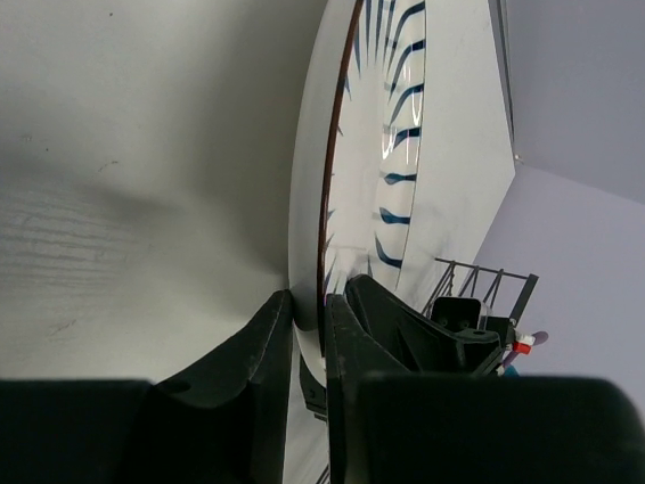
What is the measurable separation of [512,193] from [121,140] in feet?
2.78

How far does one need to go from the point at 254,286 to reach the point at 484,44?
29.2cm

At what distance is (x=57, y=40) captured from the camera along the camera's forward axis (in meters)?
0.11

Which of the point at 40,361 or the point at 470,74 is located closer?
the point at 40,361

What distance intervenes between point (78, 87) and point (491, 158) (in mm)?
545

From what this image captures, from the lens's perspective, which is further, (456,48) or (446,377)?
(456,48)

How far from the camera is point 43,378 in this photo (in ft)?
0.48

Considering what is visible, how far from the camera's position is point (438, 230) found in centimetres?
50.5

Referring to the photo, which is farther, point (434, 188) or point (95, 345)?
point (434, 188)

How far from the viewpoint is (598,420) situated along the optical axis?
0.03m

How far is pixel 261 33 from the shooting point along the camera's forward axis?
16.2 centimetres

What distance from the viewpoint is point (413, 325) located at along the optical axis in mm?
229

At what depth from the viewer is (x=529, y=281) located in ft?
1.57

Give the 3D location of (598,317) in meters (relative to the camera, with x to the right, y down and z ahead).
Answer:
(0.488, 0.133, 0.771)

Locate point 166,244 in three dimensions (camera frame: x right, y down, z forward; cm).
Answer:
(-5.8, 0.1, 16.6)

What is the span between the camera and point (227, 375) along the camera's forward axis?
3.07 inches

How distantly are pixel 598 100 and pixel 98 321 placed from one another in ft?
1.83
